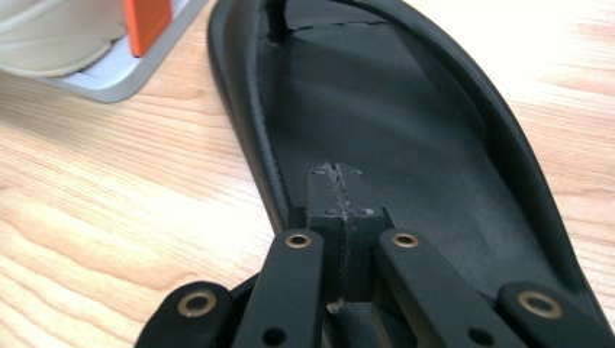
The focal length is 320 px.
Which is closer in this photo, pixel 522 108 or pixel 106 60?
pixel 522 108

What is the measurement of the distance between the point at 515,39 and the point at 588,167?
83 millimetres

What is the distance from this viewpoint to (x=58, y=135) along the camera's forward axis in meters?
0.198

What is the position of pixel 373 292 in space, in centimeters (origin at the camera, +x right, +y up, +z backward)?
(1.7, -3.0, -7.9)

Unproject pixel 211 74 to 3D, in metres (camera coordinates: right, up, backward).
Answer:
(-0.061, 0.063, -0.201)

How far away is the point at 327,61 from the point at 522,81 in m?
0.106

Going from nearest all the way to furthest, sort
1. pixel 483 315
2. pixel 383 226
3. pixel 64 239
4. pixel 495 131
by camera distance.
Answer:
pixel 483 315
pixel 383 226
pixel 495 131
pixel 64 239

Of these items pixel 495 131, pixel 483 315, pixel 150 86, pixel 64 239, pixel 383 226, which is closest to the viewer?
pixel 483 315

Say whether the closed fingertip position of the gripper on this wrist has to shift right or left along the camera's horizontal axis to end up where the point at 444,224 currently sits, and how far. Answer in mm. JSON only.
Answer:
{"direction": "right", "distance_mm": 46}

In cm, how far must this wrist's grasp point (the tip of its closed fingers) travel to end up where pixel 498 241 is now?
6.5

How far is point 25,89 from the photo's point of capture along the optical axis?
8.75 inches

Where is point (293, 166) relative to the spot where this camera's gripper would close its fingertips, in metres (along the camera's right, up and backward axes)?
(-0.016, 0.011, -0.052)

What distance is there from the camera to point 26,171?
18.9 cm

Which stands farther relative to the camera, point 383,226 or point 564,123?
point 564,123

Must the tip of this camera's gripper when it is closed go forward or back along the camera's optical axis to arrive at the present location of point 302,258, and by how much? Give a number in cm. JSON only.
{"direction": "back", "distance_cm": 4.7}

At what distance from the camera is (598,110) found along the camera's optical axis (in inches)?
6.01

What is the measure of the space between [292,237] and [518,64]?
17.1 cm

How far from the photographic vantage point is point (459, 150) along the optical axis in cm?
15.0

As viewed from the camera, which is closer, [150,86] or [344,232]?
[344,232]

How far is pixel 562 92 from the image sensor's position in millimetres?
160

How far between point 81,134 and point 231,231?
0.124m

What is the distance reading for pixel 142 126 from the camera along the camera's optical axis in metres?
0.191

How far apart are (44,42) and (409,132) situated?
0.696ft

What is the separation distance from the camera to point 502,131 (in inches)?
5.51

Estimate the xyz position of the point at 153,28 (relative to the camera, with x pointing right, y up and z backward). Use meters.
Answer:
(-0.098, 0.092, -0.199)

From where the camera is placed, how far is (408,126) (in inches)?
6.45

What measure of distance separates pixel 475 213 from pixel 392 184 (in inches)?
1.41
